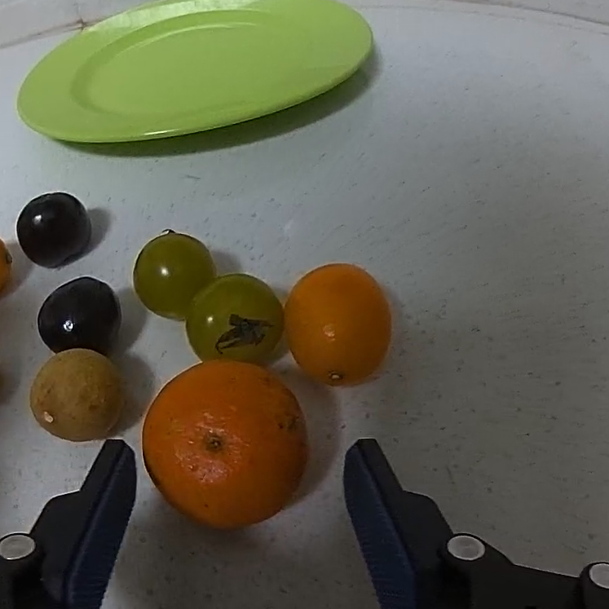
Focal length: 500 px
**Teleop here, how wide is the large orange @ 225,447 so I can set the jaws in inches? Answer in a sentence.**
The span of the large orange @ 225,447 from edge to edge is 1.5 inches.

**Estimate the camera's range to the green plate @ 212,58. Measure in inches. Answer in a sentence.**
The distance between the camera and the green plate @ 212,58 comes out to 11.2 inches.

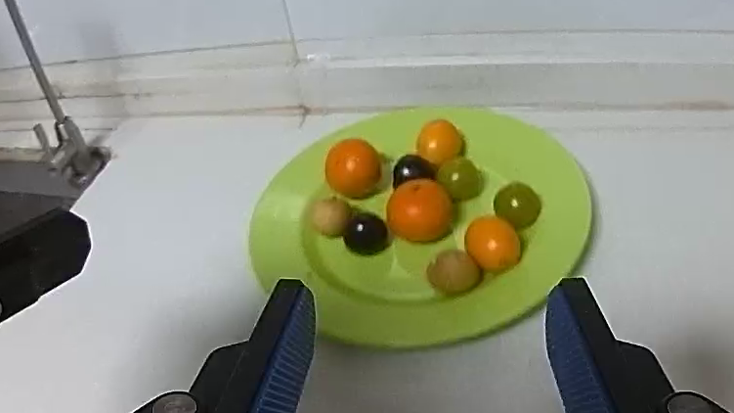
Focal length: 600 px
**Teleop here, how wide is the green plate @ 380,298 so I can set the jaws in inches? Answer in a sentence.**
The span of the green plate @ 380,298 from edge to edge is 8.4 inches.

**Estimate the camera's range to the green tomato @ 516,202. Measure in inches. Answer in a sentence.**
The distance between the camera and the green tomato @ 516,202 comes out to 14.1 inches.

